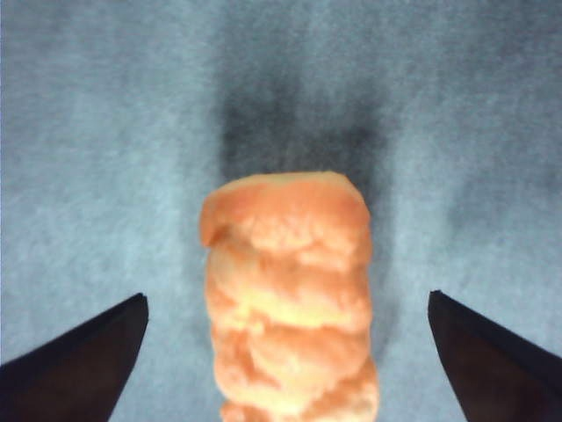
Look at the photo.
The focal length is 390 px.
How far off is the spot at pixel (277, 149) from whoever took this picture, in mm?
152 millimeters or so.

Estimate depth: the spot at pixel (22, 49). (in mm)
Somewhere near 154 millimeters.

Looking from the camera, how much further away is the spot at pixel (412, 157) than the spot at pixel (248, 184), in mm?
Just about 28 millimeters.

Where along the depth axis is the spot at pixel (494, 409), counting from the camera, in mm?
Somewhere near 90 millimeters.

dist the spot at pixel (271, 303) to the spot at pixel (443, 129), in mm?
That's roughly 88 millimeters.

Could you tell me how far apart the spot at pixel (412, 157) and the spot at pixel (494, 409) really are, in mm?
roughly 86 millimeters

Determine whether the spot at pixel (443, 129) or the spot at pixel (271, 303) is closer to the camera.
The closer one is the spot at pixel (271, 303).

